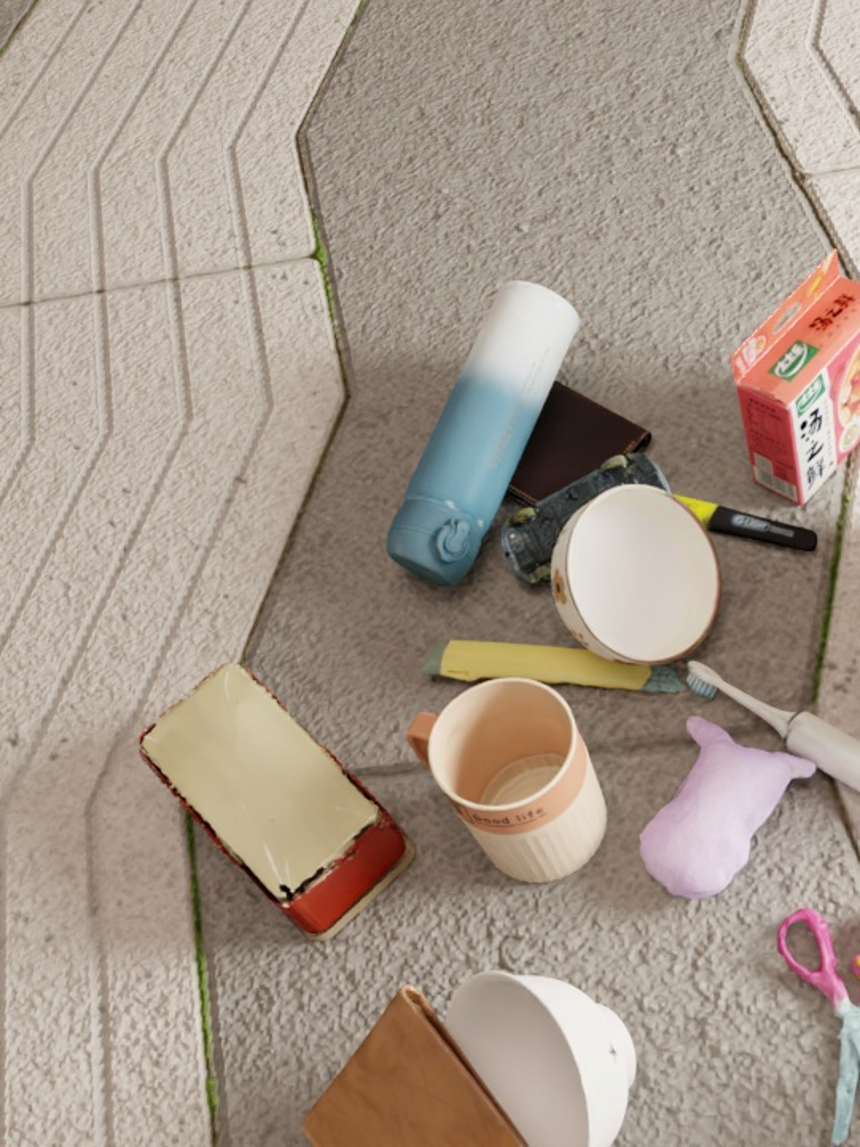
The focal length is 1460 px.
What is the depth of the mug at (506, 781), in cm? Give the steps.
Edge pixels: (466, 689), (587, 864)
Physical size ≈ 12.3 cm
Size in the image = √((587 - 466)² + (864 - 689)²) = 213 px
Distance from the camera = focal length · physical size / size in the image = 1460 · 12.3 / 213 = 84.3 cm
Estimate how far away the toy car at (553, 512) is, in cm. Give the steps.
Edge pixels: (509, 564), (650, 457)
Physical size ≈ 11.9 cm
Size in the image = √((650 - 509)² + (564 - 457)²) = 177 px
Distance from the camera = focal length · physical size / size in the image = 1460 · 11.9 / 177 = 98.2 cm
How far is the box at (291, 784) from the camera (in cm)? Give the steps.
Edge pixels: (177, 701), (367, 902)
Physical size ≈ 16.8 cm
Size in the image = √((367 - 177)² + (902 - 701)²) = 277 px
Distance from the camera = focal length · physical size / size in the image = 1460 · 16.8 / 277 = 88.5 cm
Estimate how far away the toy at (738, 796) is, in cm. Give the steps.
Edge pixels: (750, 747), (688, 899)
Physical size ≈ 9.5 cm
Size in the image = √((750 - 688)² + (899 - 747)²) = 164 px
Distance from the camera = focal length · physical size / size in the image = 1460 · 9.5 / 164 = 84.6 cm
